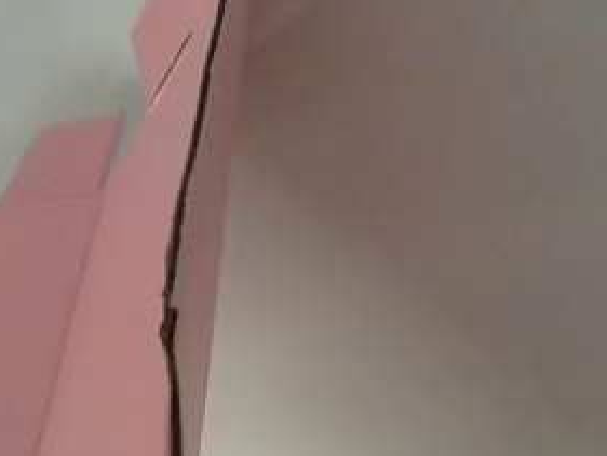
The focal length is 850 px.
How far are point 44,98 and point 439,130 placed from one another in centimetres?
25.5

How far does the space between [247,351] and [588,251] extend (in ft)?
0.38

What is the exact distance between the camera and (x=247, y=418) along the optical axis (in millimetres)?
255

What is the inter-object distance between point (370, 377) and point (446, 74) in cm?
7.6

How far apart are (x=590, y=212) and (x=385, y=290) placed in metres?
0.06

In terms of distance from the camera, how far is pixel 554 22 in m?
0.18

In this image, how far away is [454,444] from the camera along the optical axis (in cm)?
19.6

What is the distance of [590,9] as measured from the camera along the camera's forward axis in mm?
179

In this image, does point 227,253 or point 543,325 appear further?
point 227,253

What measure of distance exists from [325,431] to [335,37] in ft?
0.35

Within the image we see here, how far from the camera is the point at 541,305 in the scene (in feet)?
0.60

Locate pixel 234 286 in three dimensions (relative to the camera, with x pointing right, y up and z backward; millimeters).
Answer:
(-22, -18, -265)

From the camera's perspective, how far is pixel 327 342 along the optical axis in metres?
0.23

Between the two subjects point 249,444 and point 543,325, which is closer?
point 543,325

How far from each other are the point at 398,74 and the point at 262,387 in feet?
0.32

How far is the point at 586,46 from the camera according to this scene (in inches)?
7.04

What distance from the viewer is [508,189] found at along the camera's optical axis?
190 millimetres

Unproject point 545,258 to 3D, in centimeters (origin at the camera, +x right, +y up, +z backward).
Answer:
(4.8, -0.6, -18.3)

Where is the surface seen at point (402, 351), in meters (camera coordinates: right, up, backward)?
(0.023, -0.030, -0.210)

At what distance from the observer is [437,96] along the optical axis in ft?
0.68
